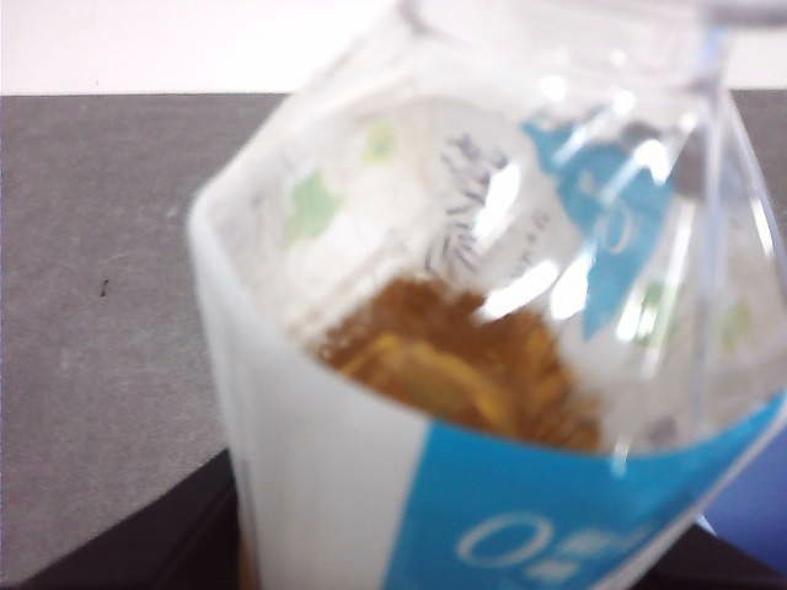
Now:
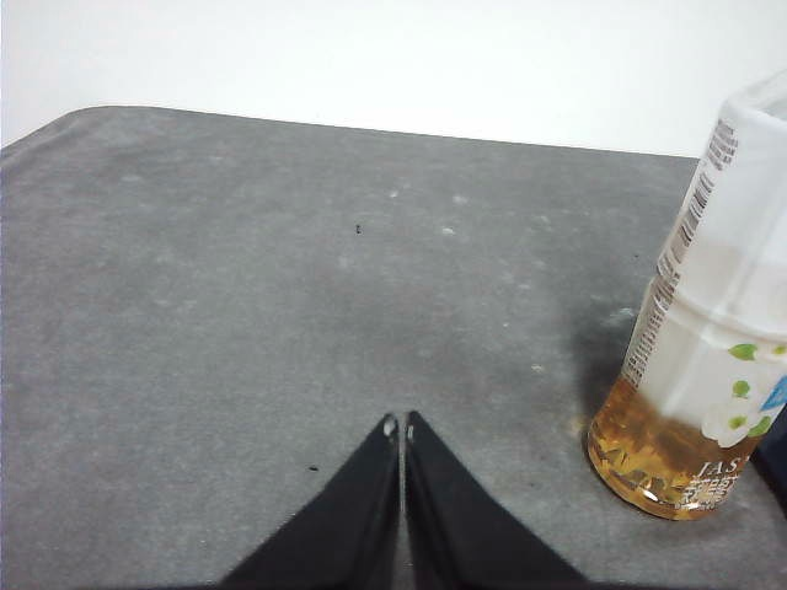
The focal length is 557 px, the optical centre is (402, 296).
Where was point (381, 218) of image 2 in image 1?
[143, 260]
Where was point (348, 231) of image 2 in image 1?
[89, 295]
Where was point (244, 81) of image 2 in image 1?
out of view
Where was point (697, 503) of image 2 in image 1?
out of view
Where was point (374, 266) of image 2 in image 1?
[109, 357]
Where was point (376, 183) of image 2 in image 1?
[153, 195]
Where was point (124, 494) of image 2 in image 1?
out of view
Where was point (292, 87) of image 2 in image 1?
[47, 54]
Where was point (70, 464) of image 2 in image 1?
out of view
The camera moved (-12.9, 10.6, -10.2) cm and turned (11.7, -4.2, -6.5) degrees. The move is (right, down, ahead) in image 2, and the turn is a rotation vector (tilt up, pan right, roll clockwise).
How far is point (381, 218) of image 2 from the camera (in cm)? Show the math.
In image 1: (143, 260)
Lens distortion: small
Without the rotation = (143, 260) rotated by (-11.7, 4.2, 6.5) degrees = (190, 347)
Shift in x = 190 - 381 = -191 px
Pixels from centre = 190 - 402 = -212 px
Depth = (focal length * move right - pixels from centre * move ahead) / shift = (557 * (-12.9) - (-212) * (-10.2)) / (-191) = (-7185.3 - 2162.4) / (-191) = -9347.7 / (-191) = 48.9 cm
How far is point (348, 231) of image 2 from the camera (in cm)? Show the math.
In image 1: (89, 295)
Lens distortion: small
Without the rotation = (89, 295) rotated by (-11.7, 4.2, 6.5) degrees = (132, 375)
Shift in x = 132 - 348 = -216 px
Pixels from centre = 132 - 402 = -270 px
Depth = (focal length * move right - pixels from centre * move ahead) / shift = (557 * (-12.9) - (-270) * (-10.2)) / (-216) = (-7185.3 - 2754) / (-216) = -9939.3 / (-216) = 46.0 cm
